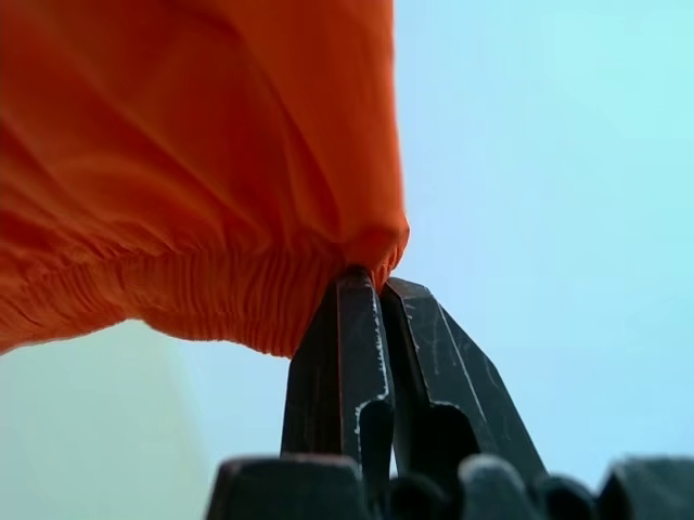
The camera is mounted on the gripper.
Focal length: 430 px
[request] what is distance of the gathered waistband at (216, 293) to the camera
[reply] 4.4 inches
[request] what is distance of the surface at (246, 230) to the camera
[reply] 4.2 inches
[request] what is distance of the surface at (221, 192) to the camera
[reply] 4.0 inches
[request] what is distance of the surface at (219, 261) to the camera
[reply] 4.4 inches
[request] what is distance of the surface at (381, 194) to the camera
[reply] 3.3 inches
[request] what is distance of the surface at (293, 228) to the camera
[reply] 3.9 inches
